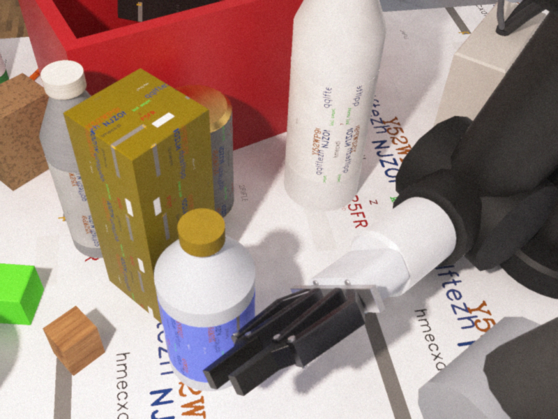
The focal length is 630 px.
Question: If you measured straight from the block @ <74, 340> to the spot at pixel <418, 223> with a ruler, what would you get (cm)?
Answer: Approx. 27.3cm.

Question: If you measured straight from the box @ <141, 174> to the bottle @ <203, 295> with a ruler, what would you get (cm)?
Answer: Approx. 8.8cm.

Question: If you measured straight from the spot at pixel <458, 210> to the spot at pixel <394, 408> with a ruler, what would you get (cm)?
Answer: Approx. 16.1cm.

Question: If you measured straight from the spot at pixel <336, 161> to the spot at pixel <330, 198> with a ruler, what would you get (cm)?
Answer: Approx. 5.0cm.

